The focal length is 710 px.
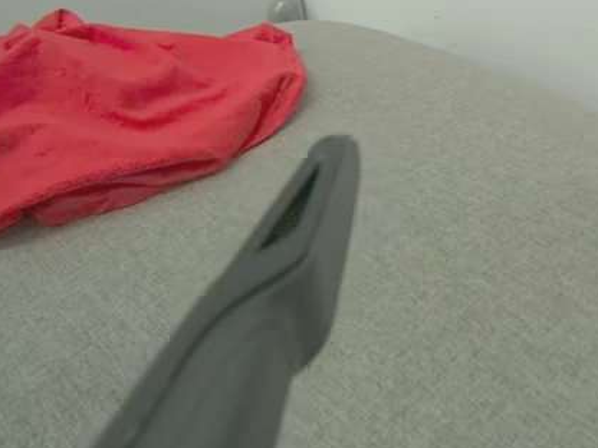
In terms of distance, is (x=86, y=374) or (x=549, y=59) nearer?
(x=86, y=374)

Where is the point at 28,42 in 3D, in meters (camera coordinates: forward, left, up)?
(0.450, 0.156, 0.108)

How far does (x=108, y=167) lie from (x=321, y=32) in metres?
0.288

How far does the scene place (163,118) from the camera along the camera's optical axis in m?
0.448

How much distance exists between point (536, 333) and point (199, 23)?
761 mm

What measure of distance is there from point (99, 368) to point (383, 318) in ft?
0.379

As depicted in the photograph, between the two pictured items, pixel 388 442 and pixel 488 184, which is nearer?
pixel 388 442

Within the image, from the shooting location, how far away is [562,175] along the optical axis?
0.378m

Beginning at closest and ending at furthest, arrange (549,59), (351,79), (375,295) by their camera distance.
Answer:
(375,295), (351,79), (549,59)

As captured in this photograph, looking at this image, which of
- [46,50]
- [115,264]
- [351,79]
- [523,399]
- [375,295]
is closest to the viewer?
[523,399]

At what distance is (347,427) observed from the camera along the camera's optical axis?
274mm

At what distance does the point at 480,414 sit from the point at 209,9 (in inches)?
31.15

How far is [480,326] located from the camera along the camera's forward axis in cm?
29.5

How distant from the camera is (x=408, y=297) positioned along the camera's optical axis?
317mm

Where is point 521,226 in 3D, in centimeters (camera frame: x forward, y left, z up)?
(34.4, -11.0, -0.3)

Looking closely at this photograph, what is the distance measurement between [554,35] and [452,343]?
1.497ft

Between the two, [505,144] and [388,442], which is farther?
[505,144]

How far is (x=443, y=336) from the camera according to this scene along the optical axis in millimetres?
296

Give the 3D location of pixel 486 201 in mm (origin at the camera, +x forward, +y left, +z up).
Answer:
(364, -97, 11)

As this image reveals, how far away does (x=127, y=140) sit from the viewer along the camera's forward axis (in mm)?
419

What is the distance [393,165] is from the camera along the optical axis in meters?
0.404

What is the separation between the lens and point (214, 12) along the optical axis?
37.51 inches

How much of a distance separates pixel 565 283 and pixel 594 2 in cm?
38.6
